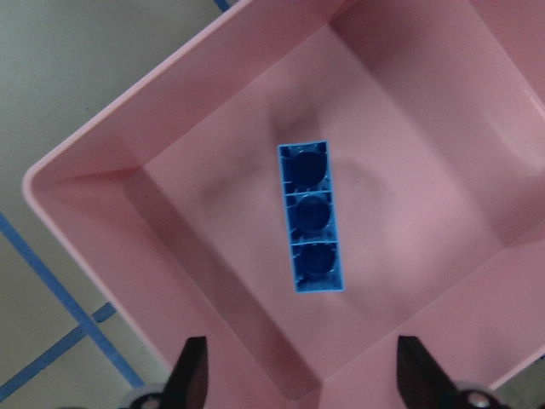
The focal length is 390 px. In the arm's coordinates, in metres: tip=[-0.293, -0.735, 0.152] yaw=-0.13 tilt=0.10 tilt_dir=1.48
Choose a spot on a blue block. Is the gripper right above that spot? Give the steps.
Blue block: pixel (305, 169)
Where the gripper would land: (293, 277)
Gap right in the picture ≈ 0.009 m
Gap up in the picture ≈ 0.081 m
Picture right, in the arm's axes = (cos(yaw), sin(yaw)) = (cos(-0.13), sin(-0.13)) = (0.992, -0.130)
Picture up, in the arm's axes = (-sin(yaw), cos(yaw)) = (0.130, 0.992)
Move = gap right × picture right + gap up × picture up = 0.009 × (0.992, -0.130) + 0.081 × (0.130, 0.992) = (0.019, 0.079) m
Target = tip + move = (-0.293, -0.735) + (0.019, 0.079) = (-0.274, -0.656) m
Length of the move = √(0.019² + 0.079²) = 0.081 m
Lined up (within 0.02 m)? 0.081 ≥ 0.02, so no
